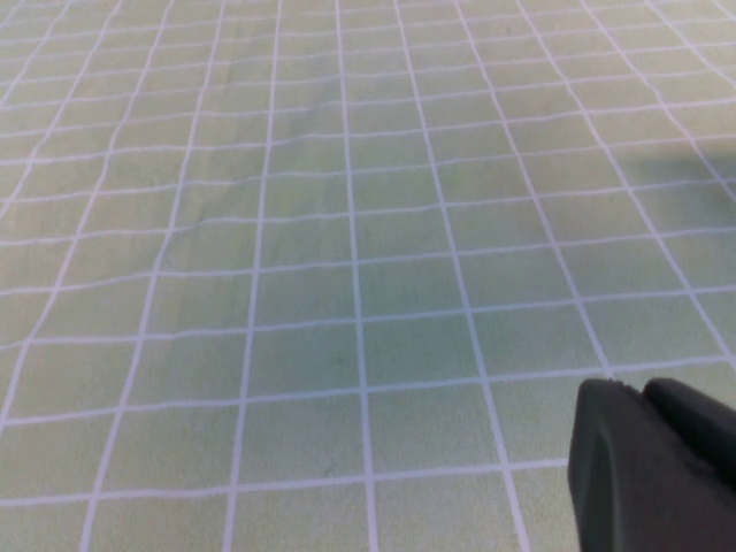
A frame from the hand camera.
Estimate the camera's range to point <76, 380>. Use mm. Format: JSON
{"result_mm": 322}
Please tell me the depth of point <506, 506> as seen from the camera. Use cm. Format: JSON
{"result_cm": 26.2}
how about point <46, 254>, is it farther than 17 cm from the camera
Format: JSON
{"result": true}
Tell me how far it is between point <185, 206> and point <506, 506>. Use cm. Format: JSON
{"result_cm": 26.0}
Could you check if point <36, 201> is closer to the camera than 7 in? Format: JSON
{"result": false}
